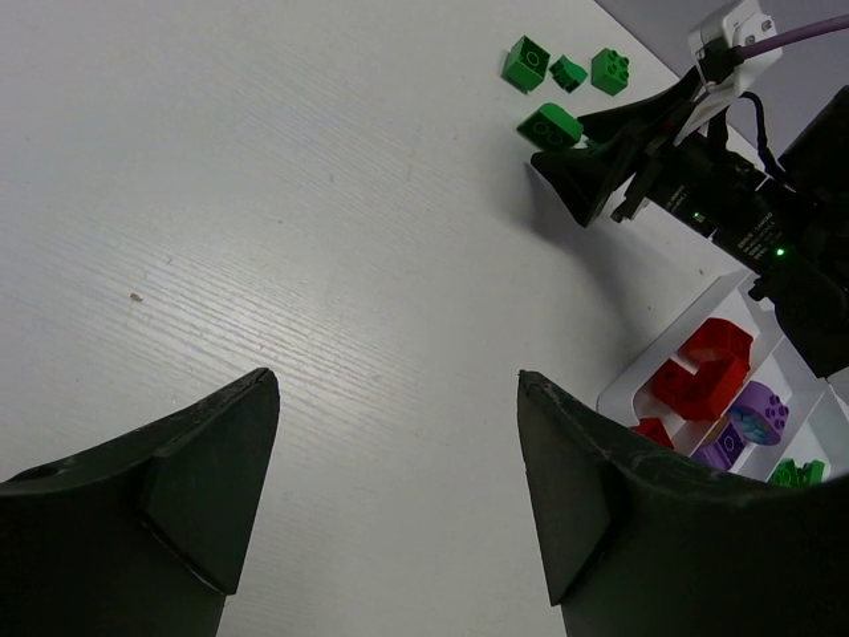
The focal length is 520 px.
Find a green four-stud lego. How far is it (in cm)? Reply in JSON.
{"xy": [549, 129], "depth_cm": 45.1}
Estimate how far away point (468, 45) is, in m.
0.46
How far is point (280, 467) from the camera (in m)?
0.32
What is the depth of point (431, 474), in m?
0.37
